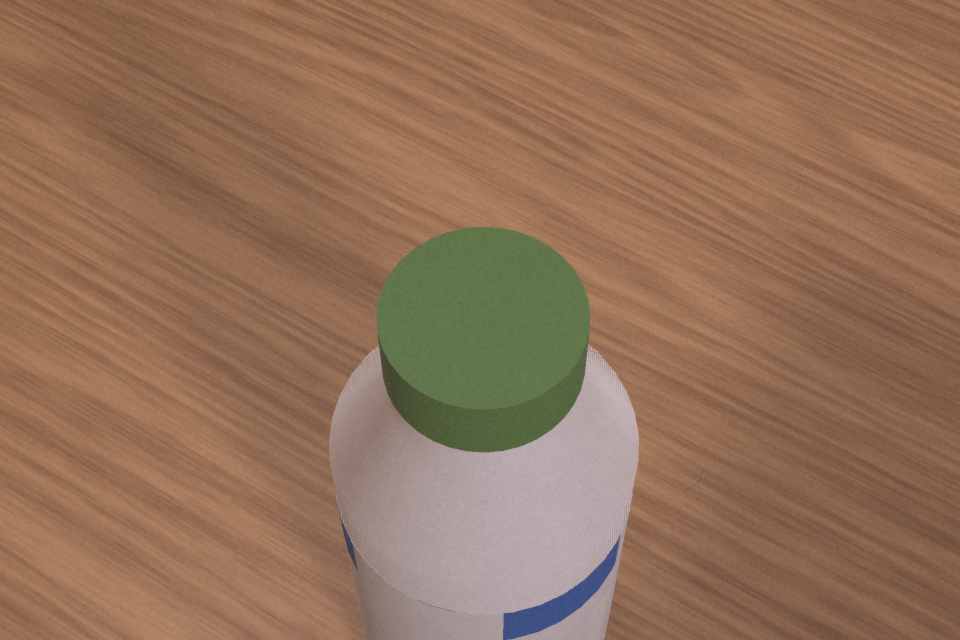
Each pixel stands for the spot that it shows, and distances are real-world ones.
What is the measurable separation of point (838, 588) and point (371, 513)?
13.2cm

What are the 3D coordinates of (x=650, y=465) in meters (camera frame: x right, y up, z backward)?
(0.038, -0.033, -0.338)

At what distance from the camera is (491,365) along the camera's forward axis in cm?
20.7

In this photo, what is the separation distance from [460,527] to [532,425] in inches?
0.93

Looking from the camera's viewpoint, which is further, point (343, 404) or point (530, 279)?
point (343, 404)

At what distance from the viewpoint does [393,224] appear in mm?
372

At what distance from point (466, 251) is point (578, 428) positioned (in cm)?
3.2

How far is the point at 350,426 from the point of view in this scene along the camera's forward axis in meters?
0.236

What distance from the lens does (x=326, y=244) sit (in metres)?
0.369

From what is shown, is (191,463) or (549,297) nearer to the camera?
(549,297)

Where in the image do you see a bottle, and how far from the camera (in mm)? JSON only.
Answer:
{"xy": [484, 450], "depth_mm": 214}

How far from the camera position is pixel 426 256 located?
8.53 inches

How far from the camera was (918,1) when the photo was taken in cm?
41.0

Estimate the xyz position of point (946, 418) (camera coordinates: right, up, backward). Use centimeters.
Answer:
(10.6, -2.2, -34.3)

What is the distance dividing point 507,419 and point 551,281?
2.1 centimetres

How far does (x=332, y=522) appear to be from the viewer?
0.331 metres

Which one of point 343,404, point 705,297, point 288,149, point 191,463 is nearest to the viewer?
point 343,404

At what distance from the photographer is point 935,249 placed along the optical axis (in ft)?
1.206
